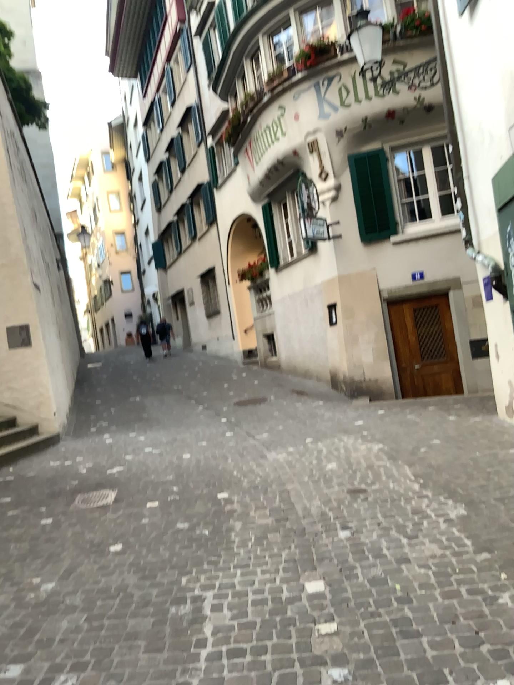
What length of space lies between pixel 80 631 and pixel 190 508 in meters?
1.81

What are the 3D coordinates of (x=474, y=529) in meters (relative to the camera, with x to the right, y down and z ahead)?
(1.26, 1.13, 3.31)

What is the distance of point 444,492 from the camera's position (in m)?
4.05

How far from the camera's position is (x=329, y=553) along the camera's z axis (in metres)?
3.26

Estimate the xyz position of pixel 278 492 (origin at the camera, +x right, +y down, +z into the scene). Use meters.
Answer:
(0.19, 1.29, 4.69)

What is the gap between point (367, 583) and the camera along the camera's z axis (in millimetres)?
2828

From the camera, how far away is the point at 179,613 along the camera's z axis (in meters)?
2.76

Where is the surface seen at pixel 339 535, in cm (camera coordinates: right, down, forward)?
(52, 124, 353)

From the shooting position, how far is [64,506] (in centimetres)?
484

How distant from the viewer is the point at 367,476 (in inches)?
188

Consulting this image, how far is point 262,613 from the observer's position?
2.68 meters

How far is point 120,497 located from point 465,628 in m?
3.27

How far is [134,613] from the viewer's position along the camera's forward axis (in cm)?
281

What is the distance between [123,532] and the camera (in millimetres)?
4008

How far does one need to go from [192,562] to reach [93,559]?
26.2 inches
